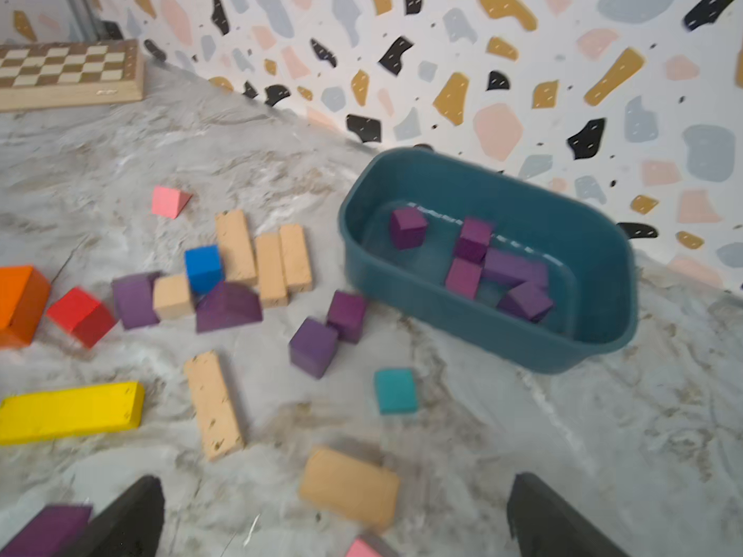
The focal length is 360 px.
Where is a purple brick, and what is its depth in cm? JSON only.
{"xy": [228, 308], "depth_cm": 29.6}
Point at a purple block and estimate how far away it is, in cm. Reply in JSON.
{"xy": [59, 523], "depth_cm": 21.4}
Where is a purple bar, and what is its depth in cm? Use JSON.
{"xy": [347, 308], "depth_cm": 29.7}
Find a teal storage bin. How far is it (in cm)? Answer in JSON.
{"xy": [548, 226], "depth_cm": 36.2}
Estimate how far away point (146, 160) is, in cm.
43.4
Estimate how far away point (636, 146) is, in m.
0.365
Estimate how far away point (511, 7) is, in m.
0.346
